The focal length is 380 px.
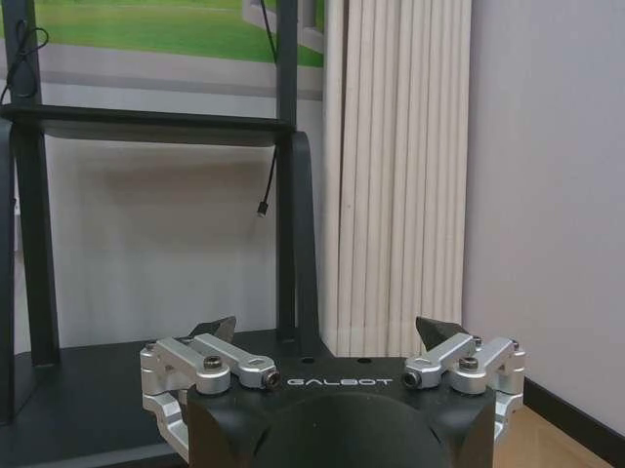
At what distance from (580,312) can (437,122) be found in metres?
0.518

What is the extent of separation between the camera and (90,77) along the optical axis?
866 mm

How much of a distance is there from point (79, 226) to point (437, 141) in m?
0.887

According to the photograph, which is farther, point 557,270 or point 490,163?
point 490,163

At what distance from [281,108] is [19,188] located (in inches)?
21.91

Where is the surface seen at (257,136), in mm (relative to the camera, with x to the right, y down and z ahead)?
(-102, -205, 771)

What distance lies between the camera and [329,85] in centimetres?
88.3

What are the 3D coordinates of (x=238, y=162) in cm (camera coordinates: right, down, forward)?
(-17.6, -19.1, 97.3)

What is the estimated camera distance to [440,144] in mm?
944

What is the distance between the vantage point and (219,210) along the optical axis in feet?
3.205

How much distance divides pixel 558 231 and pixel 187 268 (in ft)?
2.768

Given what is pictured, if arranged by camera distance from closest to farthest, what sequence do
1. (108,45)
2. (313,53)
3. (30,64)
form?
(30,64), (108,45), (313,53)

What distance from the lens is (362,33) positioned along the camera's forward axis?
2.868 ft

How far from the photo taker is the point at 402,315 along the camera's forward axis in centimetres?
97.9

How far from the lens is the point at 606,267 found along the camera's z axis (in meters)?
0.675

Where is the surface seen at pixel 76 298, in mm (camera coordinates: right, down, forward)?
(-559, 150, 918)

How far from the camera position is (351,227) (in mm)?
911

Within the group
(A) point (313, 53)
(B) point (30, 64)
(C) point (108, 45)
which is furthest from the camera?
(A) point (313, 53)

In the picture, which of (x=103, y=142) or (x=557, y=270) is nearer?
(x=557, y=270)

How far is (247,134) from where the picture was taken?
0.744 meters

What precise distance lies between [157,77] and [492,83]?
2.631ft

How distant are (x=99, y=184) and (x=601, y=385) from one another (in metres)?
1.122

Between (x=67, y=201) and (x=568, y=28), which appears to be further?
(x=67, y=201)
